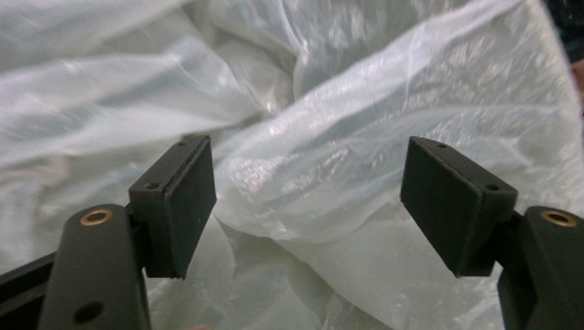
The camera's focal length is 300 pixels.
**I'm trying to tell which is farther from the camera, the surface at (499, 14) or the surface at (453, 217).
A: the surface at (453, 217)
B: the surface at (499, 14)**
B

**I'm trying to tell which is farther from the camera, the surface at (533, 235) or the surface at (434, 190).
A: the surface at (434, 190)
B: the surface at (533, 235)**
A

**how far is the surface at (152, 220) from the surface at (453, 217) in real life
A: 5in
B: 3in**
B

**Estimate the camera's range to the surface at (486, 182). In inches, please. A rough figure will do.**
3in

